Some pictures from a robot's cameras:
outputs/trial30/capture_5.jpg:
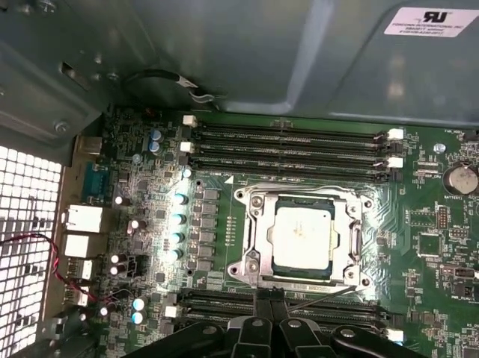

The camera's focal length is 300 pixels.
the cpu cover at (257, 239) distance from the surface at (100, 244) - 0.114 meters
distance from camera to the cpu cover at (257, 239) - 0.213 meters
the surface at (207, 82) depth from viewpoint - 0.195 meters
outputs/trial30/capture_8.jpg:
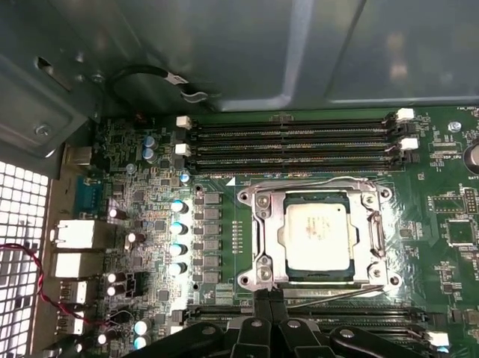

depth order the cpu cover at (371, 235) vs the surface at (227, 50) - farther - the cpu cover at (371, 235)
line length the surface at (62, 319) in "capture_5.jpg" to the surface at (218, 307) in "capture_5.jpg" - 0.103 meters
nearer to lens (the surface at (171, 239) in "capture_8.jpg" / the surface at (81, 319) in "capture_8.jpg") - the surface at (81, 319) in "capture_8.jpg"
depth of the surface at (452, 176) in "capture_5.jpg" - 0.212 meters
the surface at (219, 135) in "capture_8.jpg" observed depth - 0.213 meters
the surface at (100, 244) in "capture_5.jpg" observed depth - 0.213 meters
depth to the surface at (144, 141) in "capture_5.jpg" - 0.232 meters
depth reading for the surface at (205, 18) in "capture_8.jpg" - 0.138 meters
